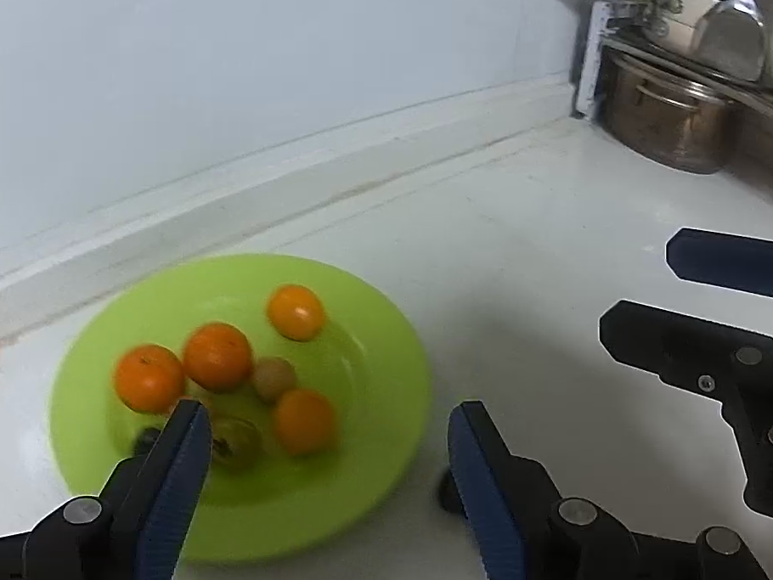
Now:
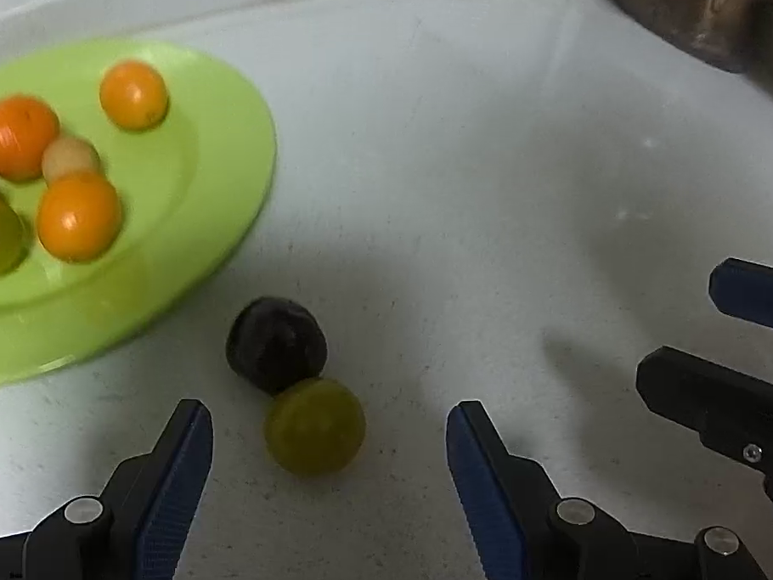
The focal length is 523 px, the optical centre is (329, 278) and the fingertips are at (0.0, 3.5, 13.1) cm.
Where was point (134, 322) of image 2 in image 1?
[363, 507]
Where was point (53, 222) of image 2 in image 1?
[290, 434]
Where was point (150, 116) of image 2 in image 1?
[316, 330]
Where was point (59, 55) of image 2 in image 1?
[202, 268]
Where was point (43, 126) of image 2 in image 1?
[243, 349]
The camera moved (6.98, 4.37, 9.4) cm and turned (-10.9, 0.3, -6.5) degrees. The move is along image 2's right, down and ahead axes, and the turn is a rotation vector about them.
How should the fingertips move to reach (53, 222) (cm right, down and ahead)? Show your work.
Same point in image 1: (290, 434)
Lens distortion: too large to triangulate
Depth ≈ 16.0 cm
Right of the camera ≈ -9.4 cm
Down from the camera ≈ -1.9 cm
Offset = (right, down, depth) - fingertips = (-9.4, -1.9, 16.0) - (0.0, 3.5, 13.1) = (-9.4, -5.4, 2.9) cm
Would the fingertips close on that exact spot? no
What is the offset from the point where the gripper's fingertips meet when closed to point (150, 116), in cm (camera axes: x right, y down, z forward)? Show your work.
Same point in image 1: (316, 330)
Lens distortion: too large to triangulate
Depth ≈ 21.8 cm
Right of the camera ≈ -8.1 cm
Down from the camera ≈ -7.3 cm
Offset = (right, down, depth) - fingertips = (-8.1, -7.3, 21.8) - (0.0, 3.5, 13.1) = (-8.1, -10.8, 8.7) cm
Would the fingertips close on that exact spot? no
